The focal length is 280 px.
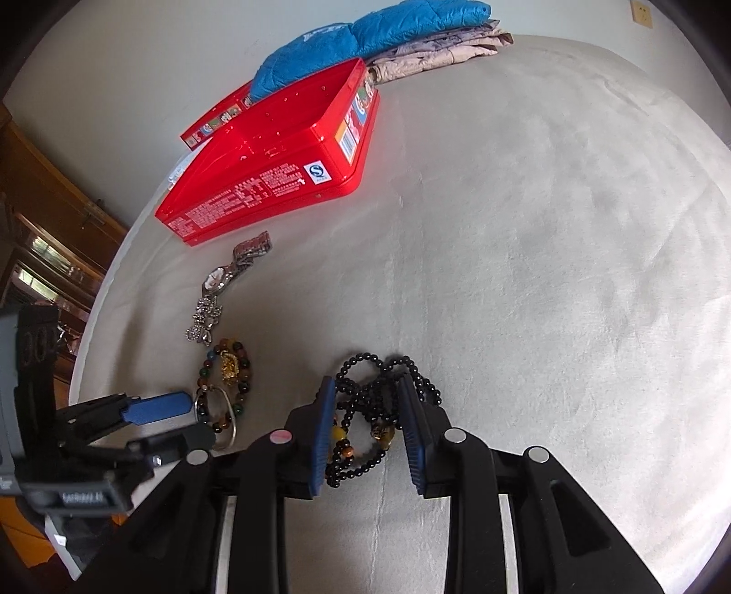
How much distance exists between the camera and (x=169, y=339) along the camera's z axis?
23.5 cm

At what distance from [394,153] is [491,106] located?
0.126 m

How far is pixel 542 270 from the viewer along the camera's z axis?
12.7 centimetres

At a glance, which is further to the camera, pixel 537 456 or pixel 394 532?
pixel 394 532

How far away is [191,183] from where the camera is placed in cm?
30.1

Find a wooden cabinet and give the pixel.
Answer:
(46,219)

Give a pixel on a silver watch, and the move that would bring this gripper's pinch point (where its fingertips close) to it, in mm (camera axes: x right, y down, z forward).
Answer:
(228, 270), offset (-123, -73, 97)

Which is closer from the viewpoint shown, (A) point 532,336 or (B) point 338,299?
(A) point 532,336

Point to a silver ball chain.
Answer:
(204,320)

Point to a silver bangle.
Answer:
(224, 418)

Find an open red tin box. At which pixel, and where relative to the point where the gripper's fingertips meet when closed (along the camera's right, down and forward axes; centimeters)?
(273,182), offset (-7.7, -14.4, 7.8)

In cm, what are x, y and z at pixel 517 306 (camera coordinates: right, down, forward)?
(7.6, -0.2, 12.5)

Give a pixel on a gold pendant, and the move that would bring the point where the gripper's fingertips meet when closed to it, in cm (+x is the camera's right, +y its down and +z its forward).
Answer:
(226, 374), offset (-9.6, 0.7, 4.4)

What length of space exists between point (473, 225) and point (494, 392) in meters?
0.098

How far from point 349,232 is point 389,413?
12.6cm

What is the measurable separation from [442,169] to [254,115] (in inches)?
13.65

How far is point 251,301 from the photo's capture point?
20.3 centimetres

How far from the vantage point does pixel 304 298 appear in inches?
7.15

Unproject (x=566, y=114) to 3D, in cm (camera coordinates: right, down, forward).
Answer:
(19.8, -19.4, 16.9)

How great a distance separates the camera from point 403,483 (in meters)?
0.111

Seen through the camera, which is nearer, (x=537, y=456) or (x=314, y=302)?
(x=537, y=456)

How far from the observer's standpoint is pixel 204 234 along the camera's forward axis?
27.8 cm

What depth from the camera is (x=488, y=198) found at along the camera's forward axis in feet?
0.525
